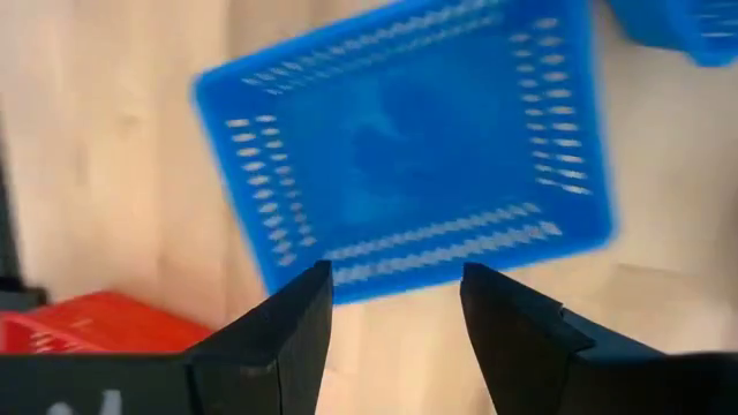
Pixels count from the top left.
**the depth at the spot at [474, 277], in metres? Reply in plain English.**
The distance from the camera to the spot at [474, 277] is 0.096 metres.

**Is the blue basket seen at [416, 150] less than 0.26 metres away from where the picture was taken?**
yes

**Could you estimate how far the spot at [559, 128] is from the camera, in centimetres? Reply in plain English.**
From where the picture was taken, the spot at [559, 128] is about 16.6 centimetres away.

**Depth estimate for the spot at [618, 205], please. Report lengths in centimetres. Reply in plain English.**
From the lens, the spot at [618, 205] is about 19.8 centimetres away.

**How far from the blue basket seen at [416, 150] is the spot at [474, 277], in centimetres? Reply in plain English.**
Between the spot at [474, 277] and the blue basket seen at [416, 150], the distance is 11.5 centimetres.

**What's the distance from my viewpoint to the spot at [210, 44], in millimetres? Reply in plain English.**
Relative to the camera, the spot at [210, 44] sits at a depth of 201 millimetres.

